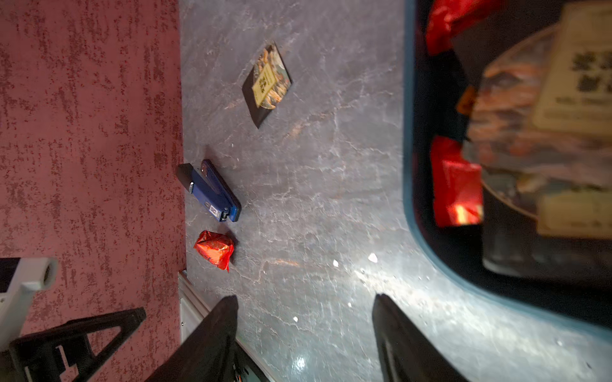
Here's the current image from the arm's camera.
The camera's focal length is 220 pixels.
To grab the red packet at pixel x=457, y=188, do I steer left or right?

right

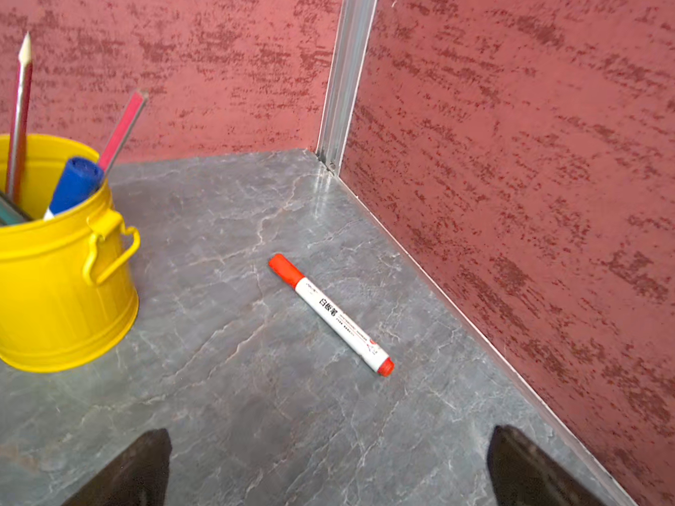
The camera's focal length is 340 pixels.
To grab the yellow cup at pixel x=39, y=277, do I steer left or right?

left

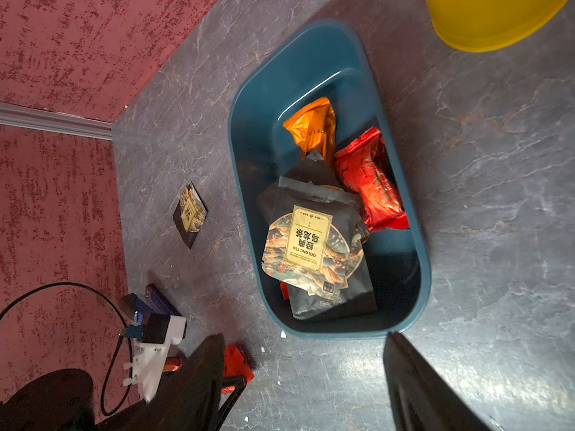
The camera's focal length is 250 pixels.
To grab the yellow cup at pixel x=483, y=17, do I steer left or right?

right

